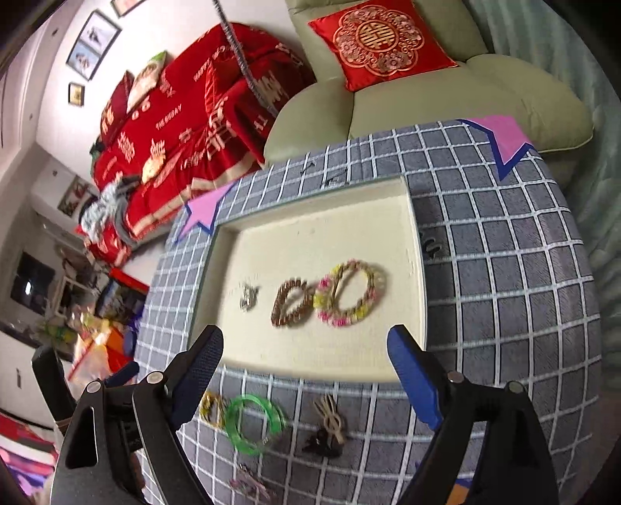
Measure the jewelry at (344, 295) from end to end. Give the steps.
Real size ≈ 7.2 cm
Edges: (329, 323), (363, 261)
Size in pixels = √((363 - 329)² + (323 - 261)²) = 71 px
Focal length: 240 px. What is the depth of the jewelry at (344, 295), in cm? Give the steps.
Distance from the camera = focal length × real size / size in pixels = 240 × 7.2 / 71 = 24.3 cm
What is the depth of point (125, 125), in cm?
127.3
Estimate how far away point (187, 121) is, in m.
1.238
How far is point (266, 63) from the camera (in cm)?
81.0
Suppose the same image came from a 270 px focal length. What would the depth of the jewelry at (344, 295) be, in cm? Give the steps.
Distance from the camera = focal length × real size / size in pixels = 270 × 7.2 / 71 = 27.4 cm
